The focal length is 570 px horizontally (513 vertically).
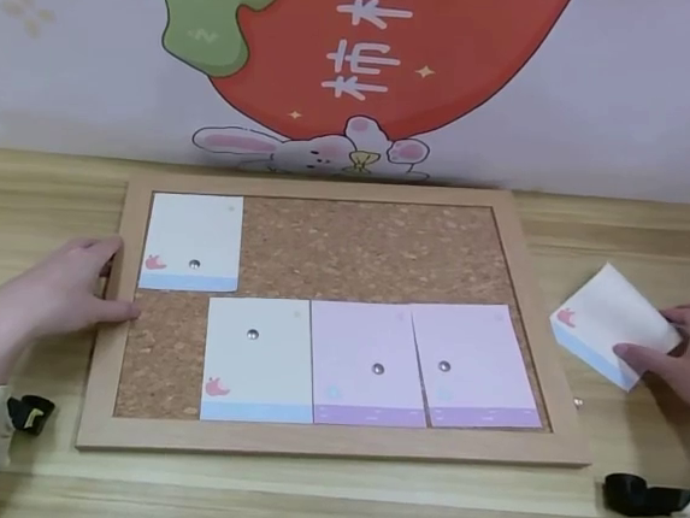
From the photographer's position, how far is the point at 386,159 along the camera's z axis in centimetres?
57.2

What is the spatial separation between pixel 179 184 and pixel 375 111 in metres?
0.211

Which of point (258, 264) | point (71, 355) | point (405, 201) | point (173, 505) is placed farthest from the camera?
point (405, 201)

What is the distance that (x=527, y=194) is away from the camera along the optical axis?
2.186ft

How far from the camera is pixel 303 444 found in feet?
1.459

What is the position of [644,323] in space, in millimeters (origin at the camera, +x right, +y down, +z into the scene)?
(265, 64, 560)

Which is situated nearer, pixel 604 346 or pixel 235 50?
pixel 235 50

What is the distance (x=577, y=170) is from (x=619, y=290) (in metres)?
0.161

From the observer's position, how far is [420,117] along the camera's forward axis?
0.529 meters

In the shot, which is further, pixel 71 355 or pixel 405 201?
pixel 405 201

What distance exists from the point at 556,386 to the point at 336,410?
0.189 meters

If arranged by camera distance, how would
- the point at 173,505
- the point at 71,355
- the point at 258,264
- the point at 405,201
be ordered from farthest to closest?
1. the point at 405,201
2. the point at 258,264
3. the point at 71,355
4. the point at 173,505

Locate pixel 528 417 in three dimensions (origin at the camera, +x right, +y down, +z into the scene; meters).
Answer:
(0.145, 0.142, 0.489)

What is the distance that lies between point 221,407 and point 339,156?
11.42 inches

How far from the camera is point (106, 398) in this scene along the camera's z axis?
1.403 ft

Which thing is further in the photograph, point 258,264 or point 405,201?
point 405,201

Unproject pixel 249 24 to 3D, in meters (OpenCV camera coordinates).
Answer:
(-0.074, -0.203, 0.432)

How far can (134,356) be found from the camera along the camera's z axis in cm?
45.4

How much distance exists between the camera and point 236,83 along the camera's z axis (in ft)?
1.579

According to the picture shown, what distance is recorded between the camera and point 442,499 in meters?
0.451

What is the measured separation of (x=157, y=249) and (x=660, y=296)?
46.7 centimetres

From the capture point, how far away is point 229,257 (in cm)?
52.5

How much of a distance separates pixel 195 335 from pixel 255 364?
5.9cm
